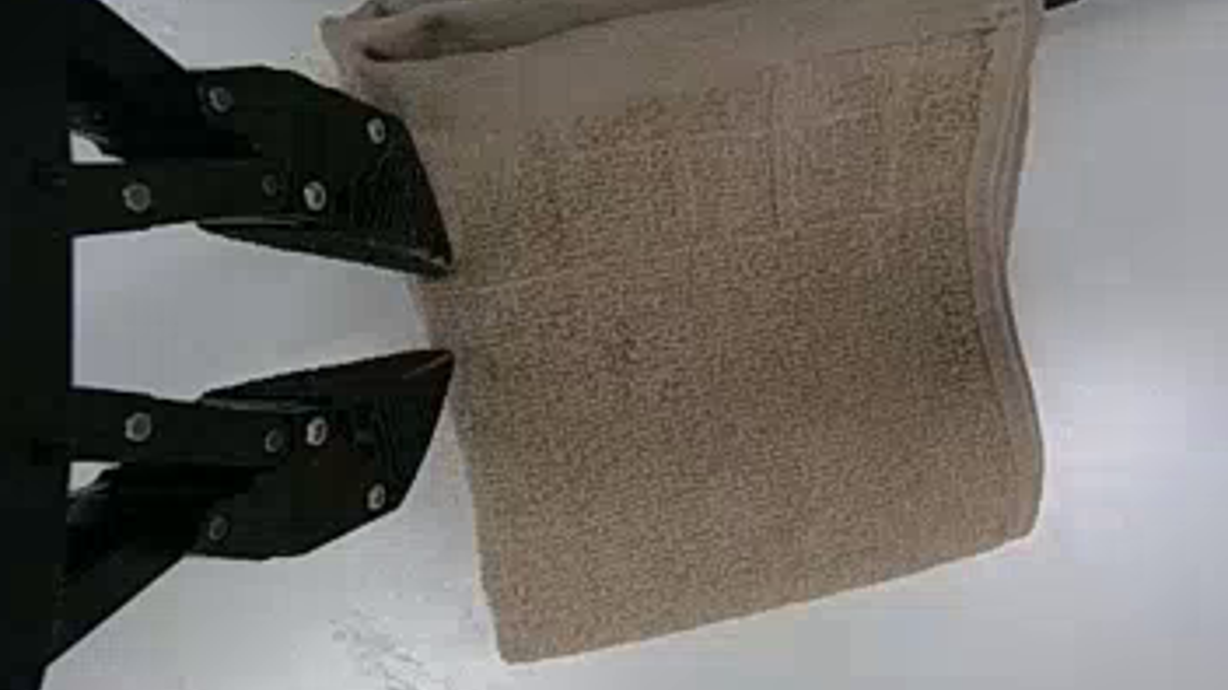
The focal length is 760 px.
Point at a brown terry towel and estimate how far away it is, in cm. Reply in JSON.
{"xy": [718, 127], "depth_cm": 20.9}
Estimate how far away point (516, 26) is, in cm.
19.0
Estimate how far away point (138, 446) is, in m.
0.112
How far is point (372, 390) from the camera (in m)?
0.161
